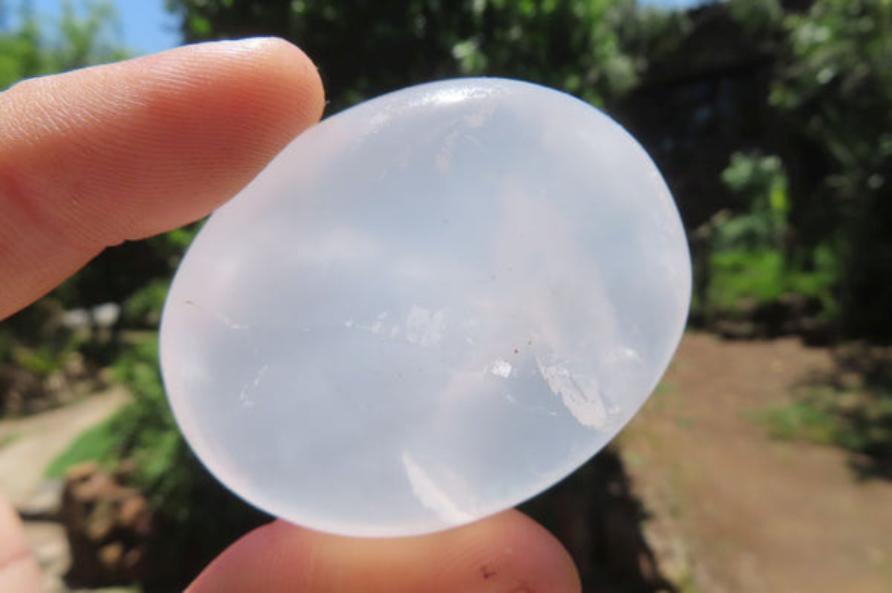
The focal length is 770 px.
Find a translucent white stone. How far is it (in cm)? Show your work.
Position in the image: (428, 311)
Edge pixels: (183, 431), (665, 190)
Size in pixels = √((665 - 183)² + (431 - 190)²) = 539 px
Actual size ≈ 4.9 cm
Distance = focal length × actual size / size in pixels = 770 × 4.9 / 539 = 7.0 cm
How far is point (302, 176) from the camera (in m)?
0.073
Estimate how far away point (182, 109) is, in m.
0.074
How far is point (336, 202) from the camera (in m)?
0.072
